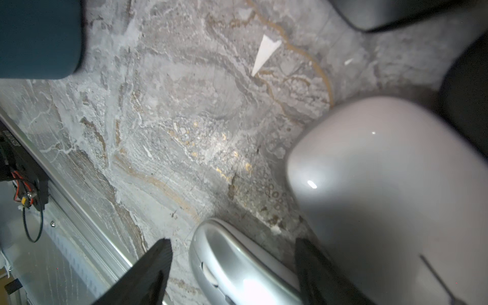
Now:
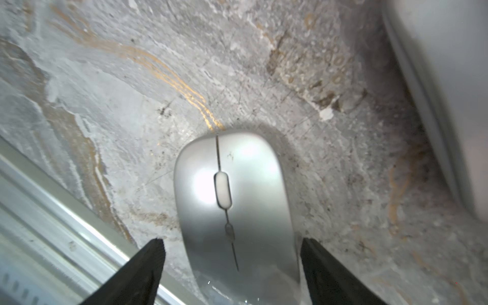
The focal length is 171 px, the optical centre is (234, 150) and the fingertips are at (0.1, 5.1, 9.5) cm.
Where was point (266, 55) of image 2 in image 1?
[226, 187]
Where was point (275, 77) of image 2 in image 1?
[234, 201]
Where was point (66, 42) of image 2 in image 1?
[122, 173]
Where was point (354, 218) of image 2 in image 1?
out of view
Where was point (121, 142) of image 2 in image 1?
[153, 230]
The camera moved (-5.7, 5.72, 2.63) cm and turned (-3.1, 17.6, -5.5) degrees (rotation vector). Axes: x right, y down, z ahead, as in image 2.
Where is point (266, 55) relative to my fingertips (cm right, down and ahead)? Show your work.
Same point in image 1: (226, 187)
Lens distortion: small
Corrected for the turn = (226, 187) rotated by (3.1, -17.6, 5.5) degrees = (168, 176)
Disparity in y = 176 - 55 = 121 px
Pixels from centre = 176 - 150 = 26 px
Depth = (focal length * move down - pixels from centre * move ahead) / disparity = (171 * 5.72 - 26 * 2.63) / 121 = (978.12 - 68.38) / 121 = 909.74 / 121 = 7.5 cm
Right of the camera ≈ 1.4 cm
Down from the camera ≈ -3.9 cm
From the fingertips = (right, down, depth) - fingertips = (1.4, -3.9, 7.5) - (0.1, 5.1, 9.5) = (1.3, -9.0, -2.0) cm
Between the fingers? no
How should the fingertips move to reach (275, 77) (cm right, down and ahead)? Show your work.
Same point in image 1: (234, 201)
Lens distortion: small, but non-square pixels can throw off triangulation
Depth ≈ 8.3 cm
Right of the camera ≈ 2.0 cm
Down from the camera ≈ -3.3 cm
From the fingertips = (right, down, depth) - fingertips = (2.0, -3.3, 8.3) - (0.1, 5.1, 9.5) = (1.9, -8.4, -1.2) cm
Between the fingers? no
